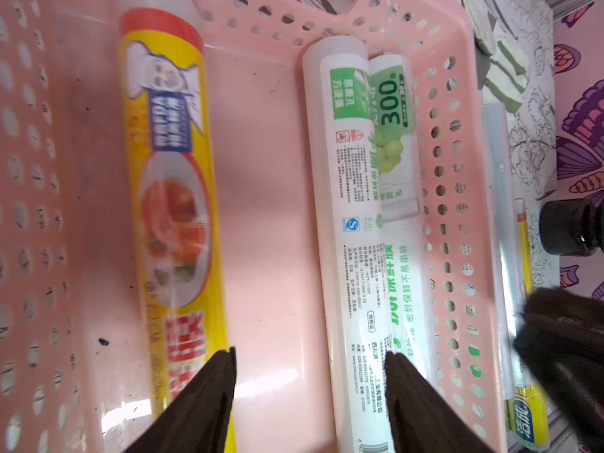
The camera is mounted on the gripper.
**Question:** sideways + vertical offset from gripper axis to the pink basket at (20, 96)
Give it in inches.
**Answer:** left: 4.5 inches; up: 3.3 inches

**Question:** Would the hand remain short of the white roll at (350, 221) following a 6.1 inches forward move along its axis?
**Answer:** nope

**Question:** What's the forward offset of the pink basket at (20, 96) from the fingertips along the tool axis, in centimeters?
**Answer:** 4.5 centimeters

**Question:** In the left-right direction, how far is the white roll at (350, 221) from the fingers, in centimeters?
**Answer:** right: 2.5 centimeters

